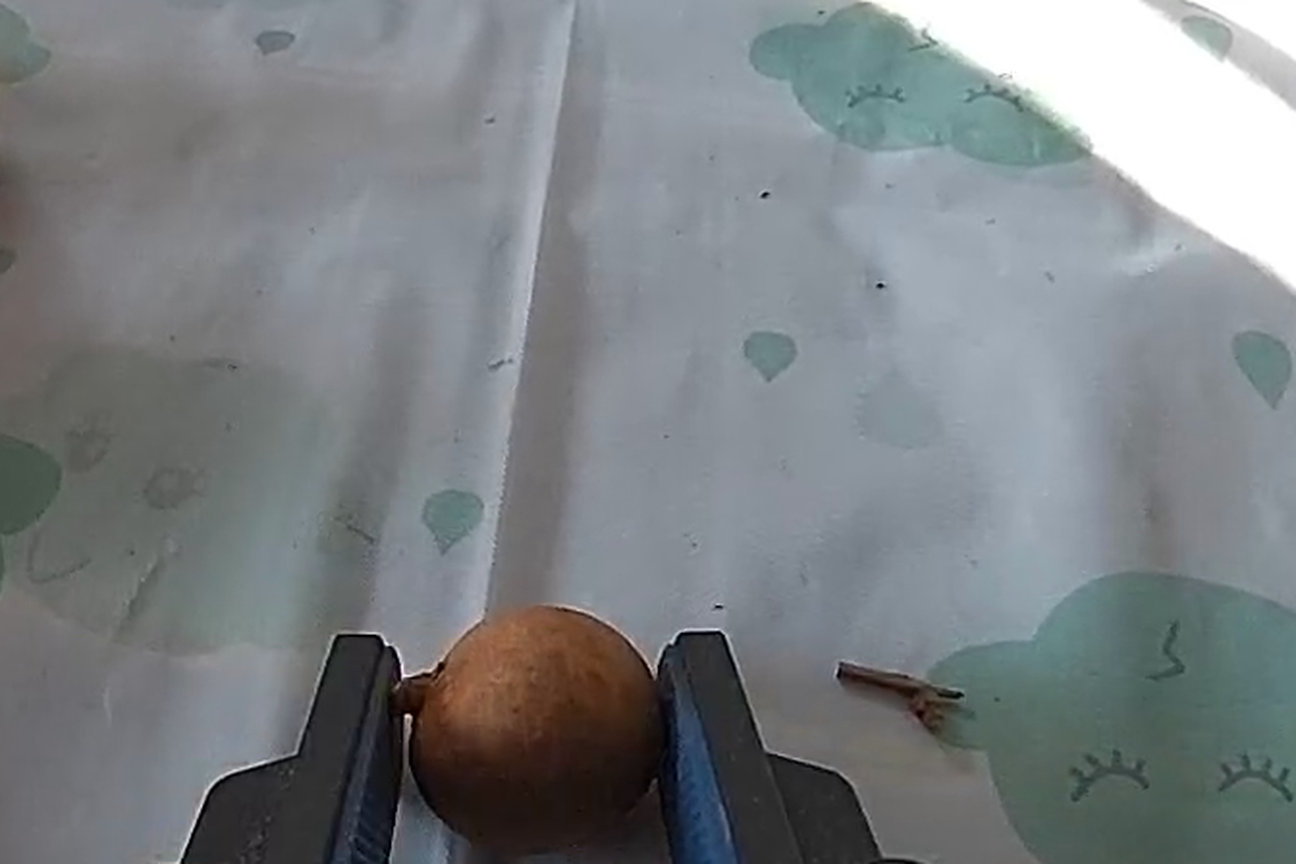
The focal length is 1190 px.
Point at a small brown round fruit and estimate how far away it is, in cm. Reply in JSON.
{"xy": [535, 718], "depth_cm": 10.4}
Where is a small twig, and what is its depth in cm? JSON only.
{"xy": [911, 693], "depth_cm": 12.7}
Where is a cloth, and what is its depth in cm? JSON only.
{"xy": [1082, 180], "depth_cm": 18.0}
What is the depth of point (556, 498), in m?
0.146
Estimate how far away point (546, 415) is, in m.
0.155
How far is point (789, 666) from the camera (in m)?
0.130
